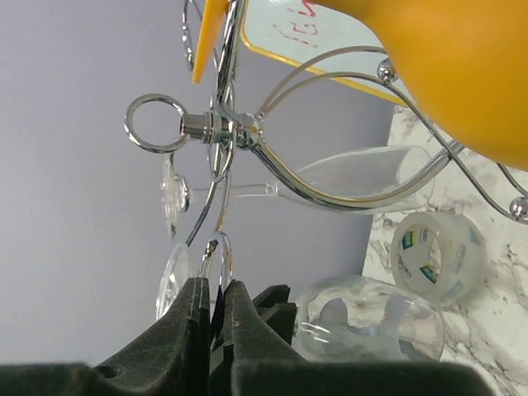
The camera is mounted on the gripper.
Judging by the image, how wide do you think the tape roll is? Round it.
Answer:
4 in
